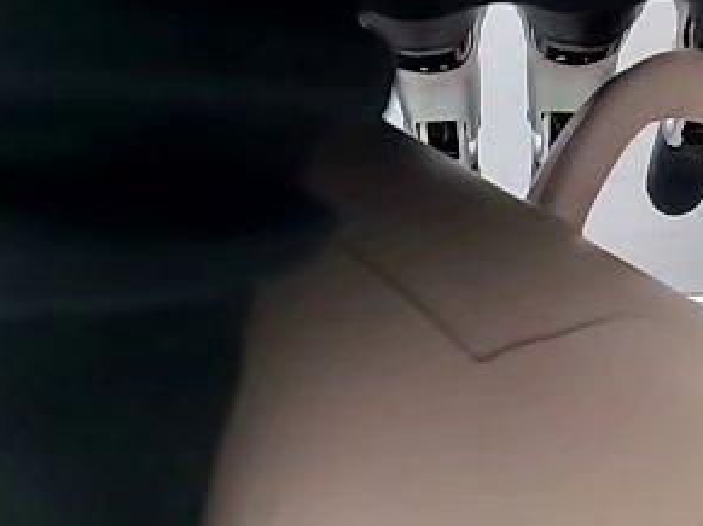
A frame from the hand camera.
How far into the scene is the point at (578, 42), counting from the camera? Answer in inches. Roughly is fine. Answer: About 5 in from the camera.
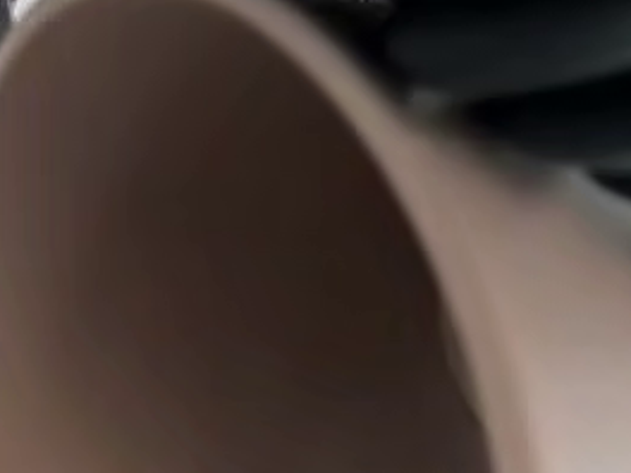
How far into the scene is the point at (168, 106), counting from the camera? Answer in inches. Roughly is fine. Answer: About 4 in from the camera.
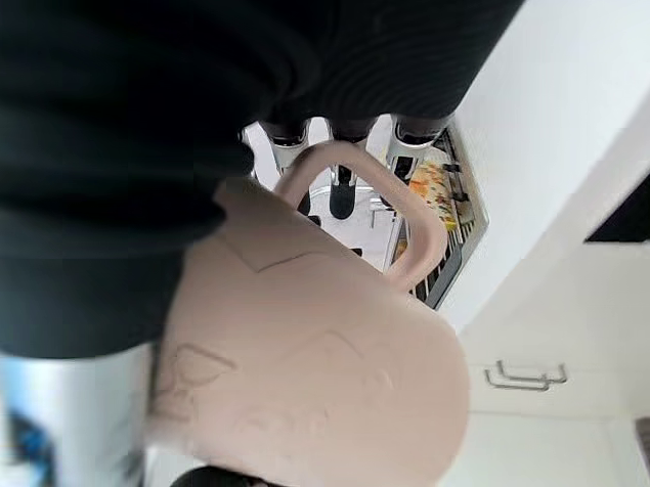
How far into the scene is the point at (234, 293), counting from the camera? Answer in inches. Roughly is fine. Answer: About 3 in from the camera.
